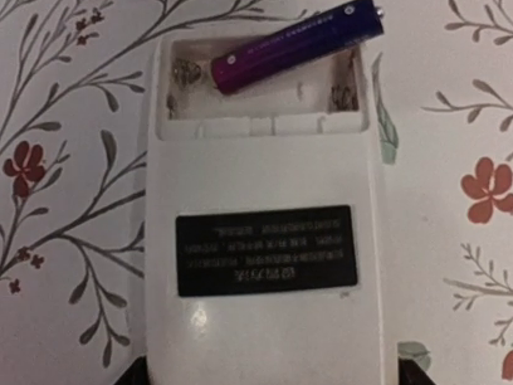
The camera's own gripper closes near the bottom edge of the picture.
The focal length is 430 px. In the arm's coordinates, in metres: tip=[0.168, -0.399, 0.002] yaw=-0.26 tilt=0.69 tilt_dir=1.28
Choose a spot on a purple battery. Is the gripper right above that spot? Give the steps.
Purple battery: at (333, 30)
Where the gripper would land: (277, 381)
Offset right in the image: about 0.014 m
Offset up in the image: about 0.080 m
Image right, in the arm's axes = (cos(yaw), sin(yaw)) = (cos(-0.26), sin(-0.26)) = (0.966, -0.257)
Image up, in the arm's axes = (-sin(yaw), cos(yaw)) = (0.257, 0.966)
Move = offset right * image right + offset up * image up = 0.014 * (0.966, -0.257) + 0.080 * (0.257, 0.966) = (0.034, 0.074) m
Target = tip + move = (0.168, -0.399) + (0.034, 0.074) = (0.202, -0.325) m
Distance to move = sqrt(0.034^2 + 0.074^2) = 0.081 m
Lined up (within 0.02 m)? 0.081 >= 0.02, so no
